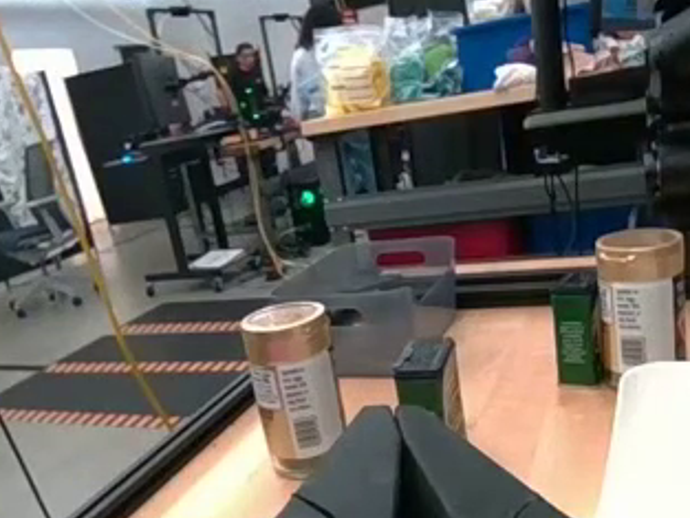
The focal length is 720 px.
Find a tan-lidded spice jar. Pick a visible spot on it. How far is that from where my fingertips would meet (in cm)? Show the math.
Where the fingertips would meet: pixel (392, 450), depth ~ 11.0 cm
Tan-lidded spice jar: pixel (640, 254), depth ~ 48.6 cm
Forward = object depth - fingertip depth = 48.6 - 11.0 = 37.6 cm
Right of the fingertips ~ 20.5 cm
Down from the fingertips ~ -6.7 cm
Distance = sqrt(forward**2 + right**2 + down**2) = sqrt(37.6**2 + 20.5**2 + (-6.7)**2) = 43.3 cm
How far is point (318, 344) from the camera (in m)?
0.478
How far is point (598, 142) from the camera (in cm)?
127.9
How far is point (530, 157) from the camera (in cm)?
246.1
